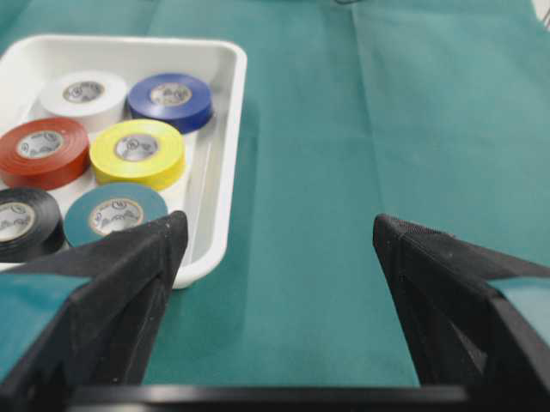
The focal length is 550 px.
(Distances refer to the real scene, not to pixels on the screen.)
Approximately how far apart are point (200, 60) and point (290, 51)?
0.12m

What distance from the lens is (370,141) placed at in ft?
1.63

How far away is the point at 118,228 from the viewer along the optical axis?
0.41 metres

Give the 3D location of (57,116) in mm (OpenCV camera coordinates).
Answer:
(-182, -75, 476)

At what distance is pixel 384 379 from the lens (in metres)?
0.33

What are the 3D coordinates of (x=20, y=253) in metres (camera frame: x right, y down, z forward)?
(-0.162, 0.034, 0.360)

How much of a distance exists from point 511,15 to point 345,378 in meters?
0.57

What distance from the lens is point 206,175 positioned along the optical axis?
0.45 m

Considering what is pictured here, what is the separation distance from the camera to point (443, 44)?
0.64m

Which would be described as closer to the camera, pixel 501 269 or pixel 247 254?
pixel 501 269

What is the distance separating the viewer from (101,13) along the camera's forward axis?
671 mm

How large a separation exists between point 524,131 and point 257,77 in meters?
0.27

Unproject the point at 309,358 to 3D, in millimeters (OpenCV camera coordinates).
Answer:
(27, 96, 335)

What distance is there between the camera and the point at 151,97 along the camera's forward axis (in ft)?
1.62

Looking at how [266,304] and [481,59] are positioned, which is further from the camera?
[481,59]

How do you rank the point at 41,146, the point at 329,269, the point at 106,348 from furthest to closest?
the point at 41,146
the point at 329,269
the point at 106,348

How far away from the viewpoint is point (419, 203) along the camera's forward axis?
0.44 meters

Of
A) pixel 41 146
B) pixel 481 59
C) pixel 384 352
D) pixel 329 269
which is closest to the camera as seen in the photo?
pixel 384 352

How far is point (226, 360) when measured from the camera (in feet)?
1.09

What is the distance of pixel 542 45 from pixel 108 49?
1.616 feet

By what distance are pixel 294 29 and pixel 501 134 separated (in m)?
0.28

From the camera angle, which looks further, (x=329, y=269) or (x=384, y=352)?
(x=329, y=269)

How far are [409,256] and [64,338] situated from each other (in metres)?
0.08
